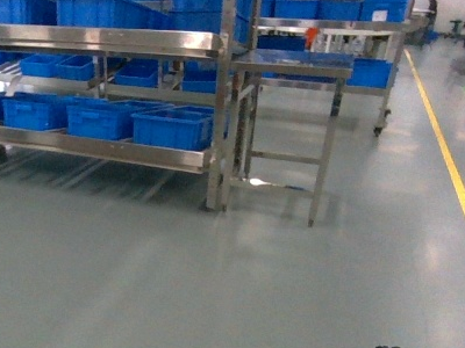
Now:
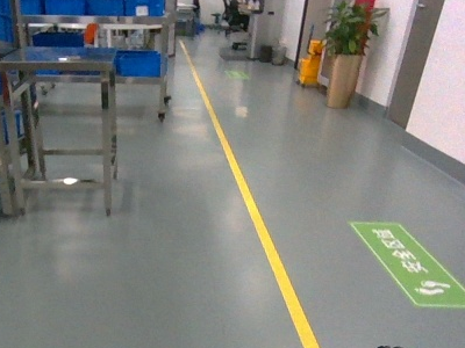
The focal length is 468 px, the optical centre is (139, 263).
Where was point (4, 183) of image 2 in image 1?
[213, 178]
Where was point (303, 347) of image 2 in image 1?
out of view
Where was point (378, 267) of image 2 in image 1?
out of view
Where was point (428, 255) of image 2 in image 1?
out of view
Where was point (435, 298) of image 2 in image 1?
out of view
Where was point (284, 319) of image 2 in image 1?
out of view
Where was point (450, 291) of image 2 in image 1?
out of view
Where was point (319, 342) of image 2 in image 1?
out of view
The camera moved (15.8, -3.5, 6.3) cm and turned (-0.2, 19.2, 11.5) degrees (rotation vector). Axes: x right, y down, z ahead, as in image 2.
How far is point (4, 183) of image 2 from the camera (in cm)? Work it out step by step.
In image 1: (213, 178)
Lens distortion: small
Corrected for the turn = (213, 178) rotated by (0.2, -19.2, -11.5) degrees = (37, 178)
Parallax in x = 37 − 4 = 33 px
Pixels from centre = 37 − 139 = -102 px
Depth = (focal length × move right − pixels from centre × move ahead) / parallax = (468 × 15.8 − (-102) × 6.3) / 33 = (7394.4 − (-642.6)) / 33 = 8037 / 33 = 243.5 cm
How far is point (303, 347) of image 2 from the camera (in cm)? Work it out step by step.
In image 1: out of view, so can't triangulate
Depth by eye ≈ 161.1 cm
